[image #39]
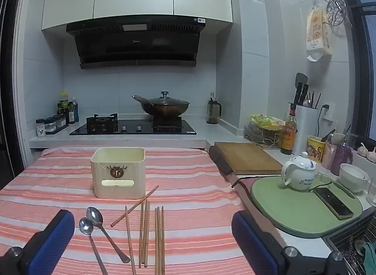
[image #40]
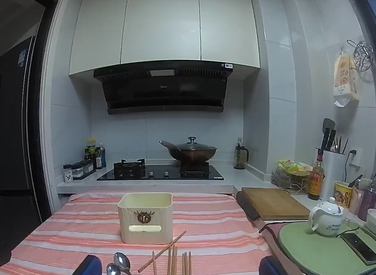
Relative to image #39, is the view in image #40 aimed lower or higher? higher
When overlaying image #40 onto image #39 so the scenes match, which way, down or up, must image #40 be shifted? up
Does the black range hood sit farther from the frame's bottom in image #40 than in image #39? no
